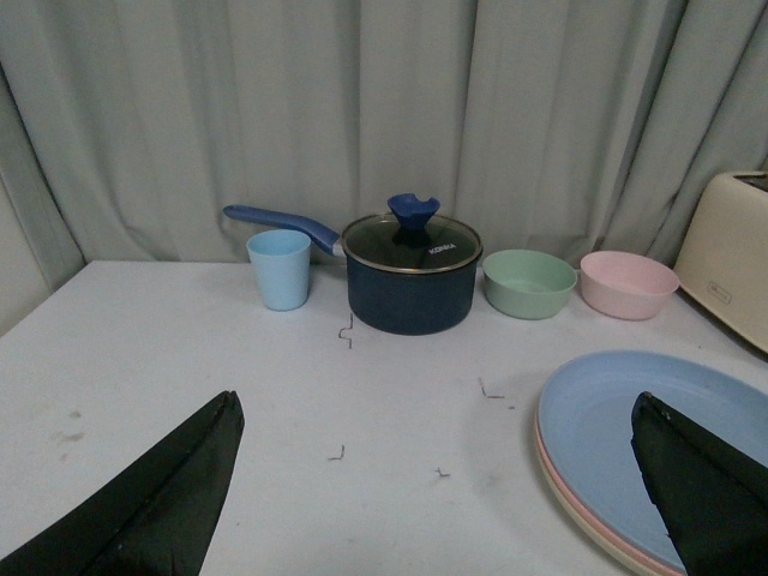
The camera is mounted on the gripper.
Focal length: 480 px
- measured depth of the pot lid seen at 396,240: 22.2 inches
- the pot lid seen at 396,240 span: 6.4 inches
